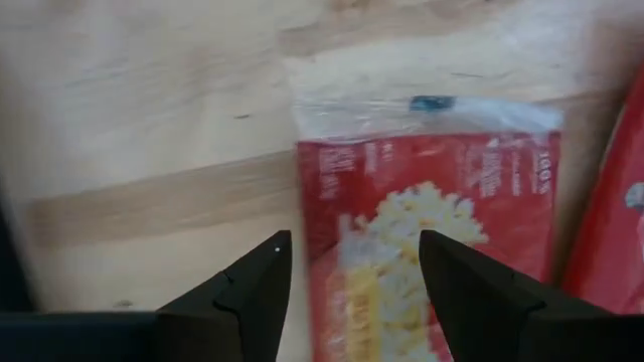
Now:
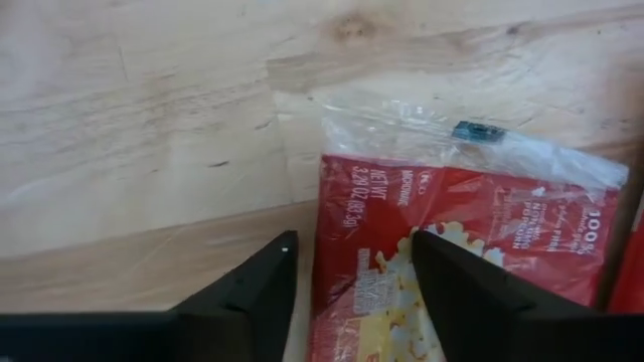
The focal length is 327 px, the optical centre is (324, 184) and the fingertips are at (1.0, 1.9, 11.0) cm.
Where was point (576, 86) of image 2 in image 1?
[551, 45]
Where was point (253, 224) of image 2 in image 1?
[273, 165]
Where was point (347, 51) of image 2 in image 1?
[345, 21]
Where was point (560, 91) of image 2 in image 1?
[536, 49]
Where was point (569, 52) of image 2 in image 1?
[544, 14]
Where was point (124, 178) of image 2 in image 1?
[169, 128]
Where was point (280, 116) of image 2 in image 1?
[290, 77]
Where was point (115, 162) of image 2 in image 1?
[162, 115]
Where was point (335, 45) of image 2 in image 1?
[335, 16]
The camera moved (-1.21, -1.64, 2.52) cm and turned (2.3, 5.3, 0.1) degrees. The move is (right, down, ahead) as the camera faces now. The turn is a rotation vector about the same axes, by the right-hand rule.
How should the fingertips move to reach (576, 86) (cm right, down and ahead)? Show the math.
Same point in image 1: (551, 45)
Lens distortion: small
Corrected for the turn = (551, 45) rotated by (-2.3, -5.3, -0.1) degrees = (506, 67)
Shift in x = 506 - 576 = -70 px
Pixels from centre = 506 - 324 = 182 px
Depth = (focal length * move right - pixels from centre * move ahead) / shift = (327 * (-1.21) - 182 * 2.52) / (-70) = (-395.67 - 458.64) / (-70) = -854.31 / (-70) = 12.2 cm
Right of the camera = (x - centre x) * depth / focal length = (576 - 324) * 12.2 / 327 = 9.4 cm
Down from the camera = (y - centre y) * depth / focal length = (86 - 184) * 12.2 / 327 = -3.7 cm
Offset = (right, down, depth) - fingertips = (9.4, -3.7, 12.2) - (1.0, 1.9, 11.0) = (8.4, -5.6, 1.2) cm
Between the fingers? no
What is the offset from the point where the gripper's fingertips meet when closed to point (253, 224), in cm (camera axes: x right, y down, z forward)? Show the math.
Same point in image 1: (273, 165)
Lens distortion: small
Corrected for the turn = (273, 165) rotated by (-2.3, -5.3, -0.1) degrees = (242, 178)
Shift in y = 178 - 224 = -46 px
Pixels from centre = 178 - 184 = -6 px
Depth = (focal length * move down - pixels from centre * move ahead) / shift = (327 * (-1.64) - (-6) * 2.52) / (-46) = (-536.28 - (-15.12)) / (-46) = -521.16 / (-46) = 11.3 cm
Right of the camera = (x - centre x) * depth / focal length = (253 - 324) * 11.3 / 327 = -2.5 cm
Down from the camera = (y - centre y) * depth / focal length = (224 - 184) * 11.3 / 327 = 1.4 cm
Offset = (right, down, depth) - fingertips = (-2.5, 1.4, 11.3) - (1.0, 1.9, 11.0) = (-3.5, -0.5, 0.3) cm
Between the fingers? maybe
